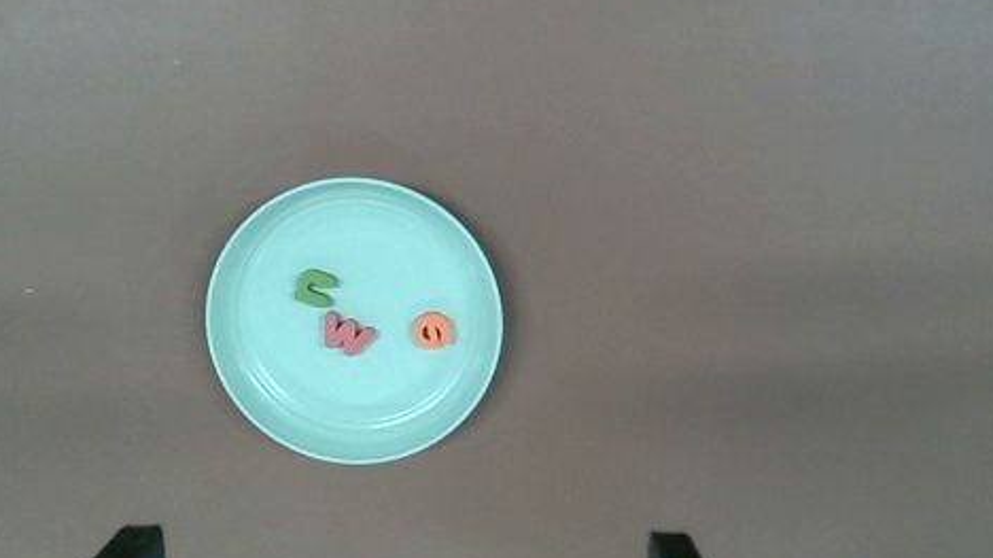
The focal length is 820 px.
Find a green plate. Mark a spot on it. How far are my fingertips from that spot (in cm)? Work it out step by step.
Where the fingertips would meet: at (413, 550), depth: about 16.4 cm
Green plate: at (317, 402), depth: about 57.7 cm
Ahead = object depth - fingertip depth = 57.7 - 16.4 = 41.3 cm
Right of the fingertips: about -9.5 cm
Down from the fingertips: about 4.6 cm
Distance = sqrt(ahead^2 + right^2 + down^2) = sqrt(41.3^2 + (-9.5)^2 + 4.6^2) = 42.6 cm
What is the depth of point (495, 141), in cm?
54.9
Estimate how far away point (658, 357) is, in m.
0.575
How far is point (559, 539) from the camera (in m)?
0.602
